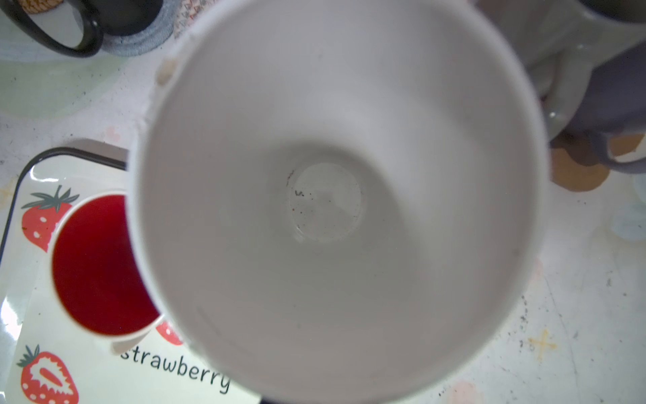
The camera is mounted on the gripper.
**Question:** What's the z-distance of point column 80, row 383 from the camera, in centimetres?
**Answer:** 21.6 centimetres

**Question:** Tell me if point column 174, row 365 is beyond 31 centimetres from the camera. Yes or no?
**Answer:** no

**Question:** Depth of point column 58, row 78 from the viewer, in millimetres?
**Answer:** 227 millimetres

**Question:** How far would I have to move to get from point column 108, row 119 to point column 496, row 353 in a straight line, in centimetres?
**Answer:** 42.9 centimetres

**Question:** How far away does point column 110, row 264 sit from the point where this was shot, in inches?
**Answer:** 6.6 inches

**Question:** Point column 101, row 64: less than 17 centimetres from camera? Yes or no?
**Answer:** no

